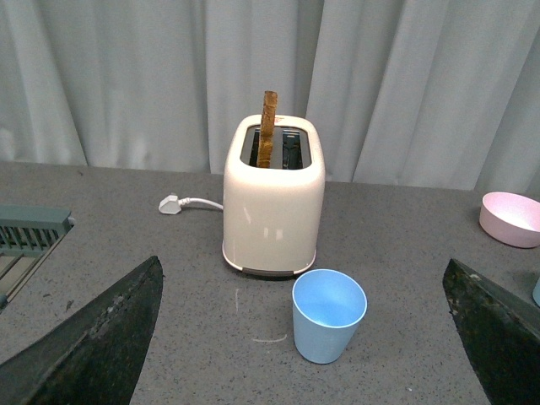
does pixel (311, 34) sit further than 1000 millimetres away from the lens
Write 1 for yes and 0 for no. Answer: 0
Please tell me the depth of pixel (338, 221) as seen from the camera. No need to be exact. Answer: 608 millimetres.
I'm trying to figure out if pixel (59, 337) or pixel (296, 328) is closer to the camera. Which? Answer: Pixel (59, 337).
